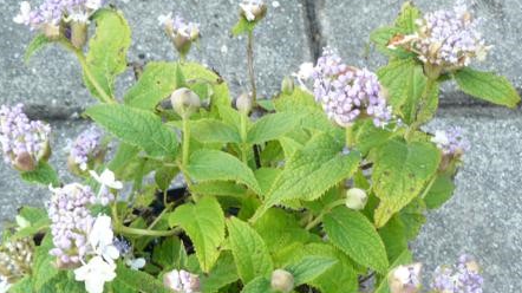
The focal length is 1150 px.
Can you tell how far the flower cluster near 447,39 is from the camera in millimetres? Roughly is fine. about 838 mm
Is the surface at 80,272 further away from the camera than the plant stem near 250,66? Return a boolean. false
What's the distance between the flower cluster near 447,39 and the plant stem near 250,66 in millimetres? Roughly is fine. about 245 mm
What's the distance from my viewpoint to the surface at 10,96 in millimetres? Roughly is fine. about 1401 mm
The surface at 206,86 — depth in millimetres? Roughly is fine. about 1026 mm
